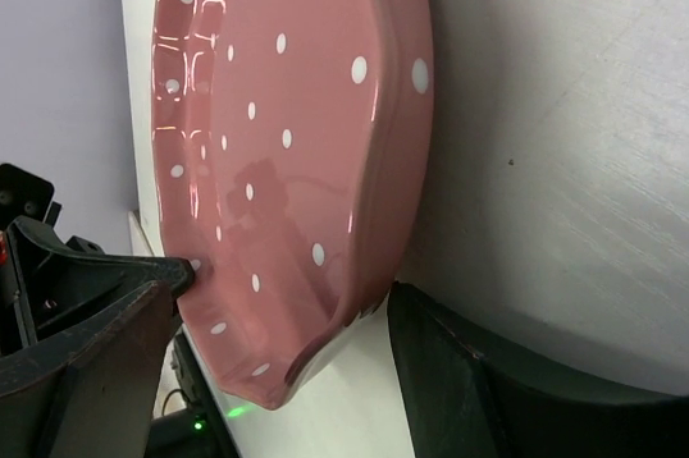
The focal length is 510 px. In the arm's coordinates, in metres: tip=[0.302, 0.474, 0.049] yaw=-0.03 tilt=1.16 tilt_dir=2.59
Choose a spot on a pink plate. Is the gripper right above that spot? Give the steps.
Pink plate: pixel (295, 41)
Going straight down, the gripper lands at: (330, 276)
Error right in the image ≈ -0.032 m
Error up in the image ≈ 0.067 m
Image right, in the arm's axes = (cos(yaw), sin(yaw)) = (cos(-0.03), sin(-0.03)) = (1.000, -0.030)
Image up, in the arm's axes = (-sin(yaw), cos(yaw)) = (0.030, 1.000)
Move = error right × image right + error up × image up = -0.032 × (1.000, -0.030) + 0.067 × (0.030, 1.000) = (-0.030, 0.068) m
Goal = tip + move = (0.302, 0.474) + (-0.030, 0.068) = (0.272, 0.542) m
Length of the move = √((-0.030)² + 0.068²) = 0.074 m
Lined up (within 0.02 m)? 0.074 ≥ 0.02, so no
